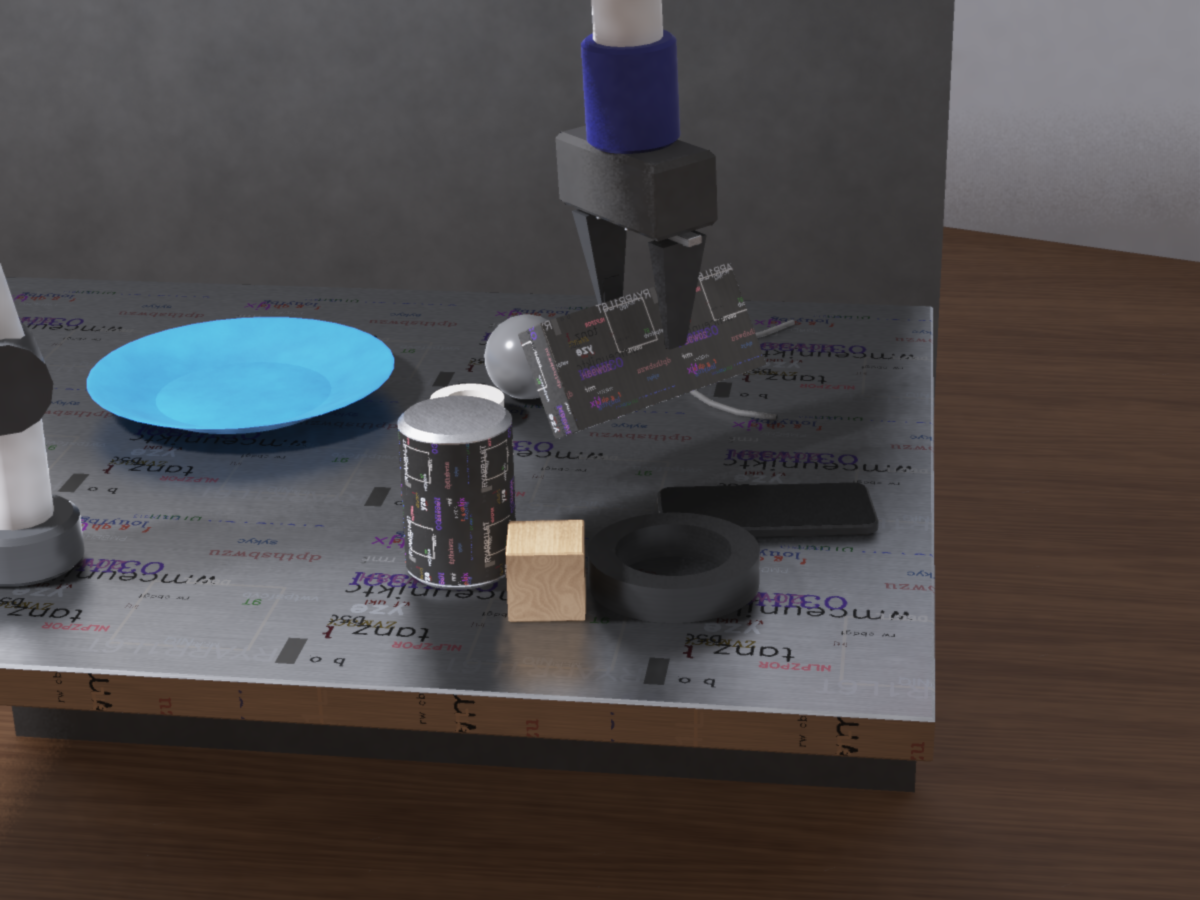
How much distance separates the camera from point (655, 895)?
214.6cm

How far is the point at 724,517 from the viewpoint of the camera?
1.460 meters

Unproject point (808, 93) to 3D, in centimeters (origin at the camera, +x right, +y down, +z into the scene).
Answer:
(19.8, -33.9, 202.0)

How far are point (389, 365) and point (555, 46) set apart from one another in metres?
0.488

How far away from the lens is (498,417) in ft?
4.481

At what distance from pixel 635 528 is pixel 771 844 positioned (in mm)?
906

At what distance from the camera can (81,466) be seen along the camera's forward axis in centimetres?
157.8

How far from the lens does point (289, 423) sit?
63.83 inches

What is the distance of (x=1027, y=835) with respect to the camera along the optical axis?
7.326ft

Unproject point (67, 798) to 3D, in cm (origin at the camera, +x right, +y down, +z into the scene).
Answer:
(-58.4, 38.2, 232.8)

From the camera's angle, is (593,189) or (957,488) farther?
(957,488)

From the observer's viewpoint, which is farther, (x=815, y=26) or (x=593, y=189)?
(x=815, y=26)

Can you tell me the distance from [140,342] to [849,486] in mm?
617

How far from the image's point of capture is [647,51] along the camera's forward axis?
1424mm

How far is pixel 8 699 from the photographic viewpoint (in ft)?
4.307

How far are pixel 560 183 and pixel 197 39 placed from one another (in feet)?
2.304

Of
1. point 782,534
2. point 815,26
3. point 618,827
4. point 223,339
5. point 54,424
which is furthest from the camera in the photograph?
point 618,827
